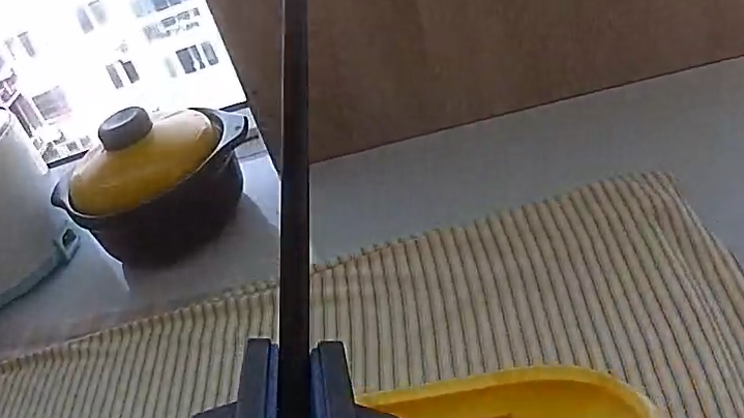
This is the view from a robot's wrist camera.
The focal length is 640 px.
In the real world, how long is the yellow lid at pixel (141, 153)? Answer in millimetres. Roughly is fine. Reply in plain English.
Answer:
The span of the yellow lid at pixel (141, 153) along its longest direction is 144 millimetres.
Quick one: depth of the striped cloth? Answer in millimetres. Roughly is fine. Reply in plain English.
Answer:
The image puts the striped cloth at a depth of 367 millimetres.
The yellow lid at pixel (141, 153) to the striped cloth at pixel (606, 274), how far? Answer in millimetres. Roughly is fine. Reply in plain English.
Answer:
Measured point to point, the yellow lid at pixel (141, 153) and the striped cloth at pixel (606, 274) are 377 millimetres apart.
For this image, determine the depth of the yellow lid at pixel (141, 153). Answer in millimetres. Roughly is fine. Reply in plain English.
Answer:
The yellow lid at pixel (141, 153) has a depth from the camera of 534 millimetres.
